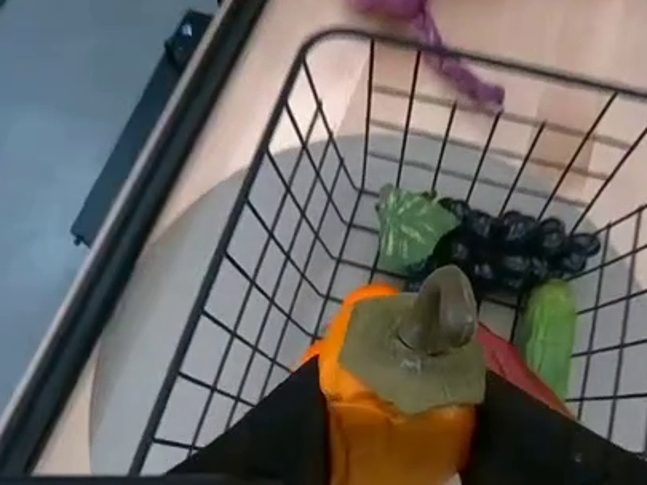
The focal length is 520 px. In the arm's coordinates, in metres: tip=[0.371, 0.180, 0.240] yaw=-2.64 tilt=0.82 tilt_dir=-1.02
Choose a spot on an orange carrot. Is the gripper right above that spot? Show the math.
Orange carrot: at (385, 431)
Where the gripper would land: (397, 379)
Offset right in the picture ≈ -0.003 m
Offset up in the picture ≈ -0.016 m
Picture right, in the arm's axes = (cos(yaw), sin(yaw)) = (cos(-2.64), sin(-2.64)) = (-0.877, -0.481)
Picture up, in the arm's axes = (-sin(yaw), cos(yaw)) = (0.481, -0.877)
Move = offset right · picture right + offset up · picture up = -0.003 · (-0.877, -0.481) + (-0.016) · (0.481, -0.877) = (-0.005, 0.015) m
New position = tip + move = (0.371, 0.180) + (-0.005, 0.015) = (0.366, 0.195) m
Distance to move = √((-0.005)² + 0.015²) = 0.016 m
Lined up (within 0.02 m)? 0.016 < 0.02, so yes
